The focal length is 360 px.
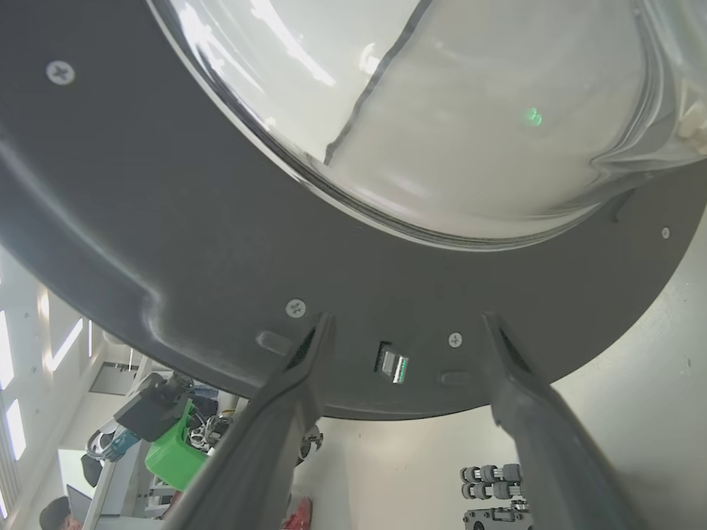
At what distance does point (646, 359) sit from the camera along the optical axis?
1.512ft

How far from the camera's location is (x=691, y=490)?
35.6 cm

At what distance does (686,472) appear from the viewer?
366 millimetres

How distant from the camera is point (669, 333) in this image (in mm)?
444

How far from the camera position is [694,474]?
1.174ft

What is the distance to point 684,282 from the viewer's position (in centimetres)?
44.5

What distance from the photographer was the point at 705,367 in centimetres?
38.7

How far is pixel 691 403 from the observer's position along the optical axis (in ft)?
1.272
